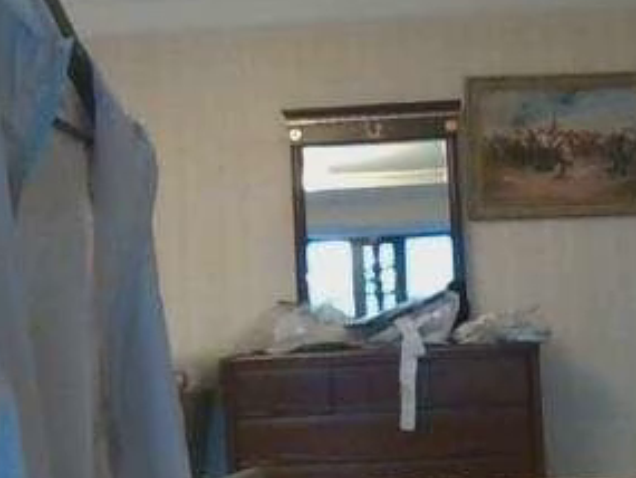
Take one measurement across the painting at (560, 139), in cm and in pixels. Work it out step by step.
Physical size ≈ 59.7 cm
Edge pixels: (559, 77), (563, 215)
Apparent size = √((563 − 559)² + (215 − 77)²) = 138 px
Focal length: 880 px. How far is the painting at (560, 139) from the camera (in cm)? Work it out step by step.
Depth = focal length × physical size ÷ apparent size = 880 × 59.7 ÷ 138 = 380.7 cm
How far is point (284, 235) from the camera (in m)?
3.755
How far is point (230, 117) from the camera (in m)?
3.784
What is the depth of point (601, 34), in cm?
378.9
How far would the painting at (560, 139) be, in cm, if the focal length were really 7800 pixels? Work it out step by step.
Depth = focal length × physical size ÷ apparent size = 7800 × 59.7 ÷ 138 = 3374.3 cm
